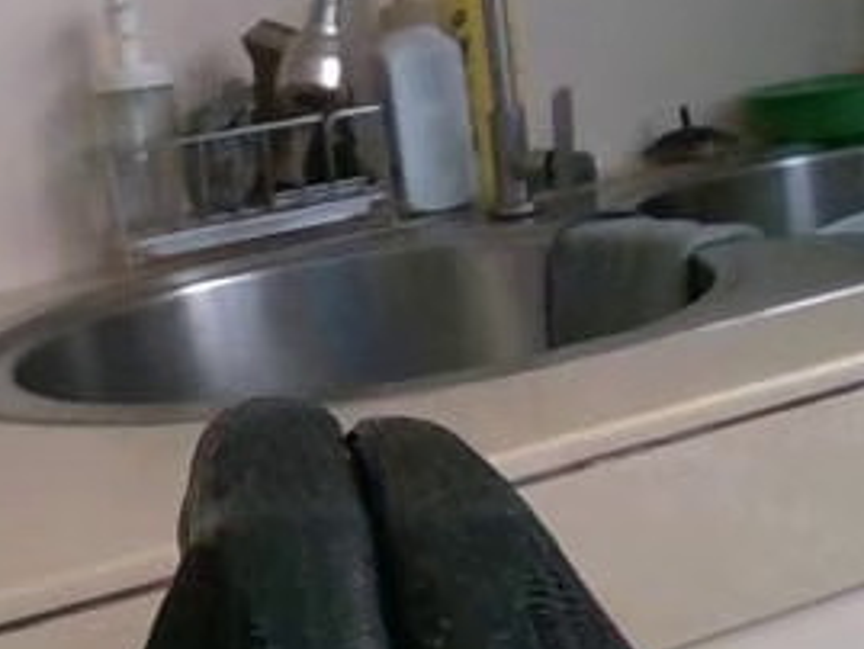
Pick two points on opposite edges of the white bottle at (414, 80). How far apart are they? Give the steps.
True size ≈ 6.0 cm
Endpoints: (384, 85), (464, 73)
Size in the image = √((464 − 384)² + (85 − 73)²) = 81 px
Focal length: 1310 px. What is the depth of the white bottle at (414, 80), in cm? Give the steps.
Depth = focal length × true size ÷ size in the image = 1310 × 6.0 ÷ 81 = 97.0 cm
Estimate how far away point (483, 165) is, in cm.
94.5
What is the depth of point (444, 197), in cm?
94.8
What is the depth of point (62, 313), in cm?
80.7
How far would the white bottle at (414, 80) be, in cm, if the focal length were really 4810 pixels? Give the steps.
Depth = focal length × true size ÷ size in the image = 4810 × 6.0 ÷ 81 = 356.3 cm
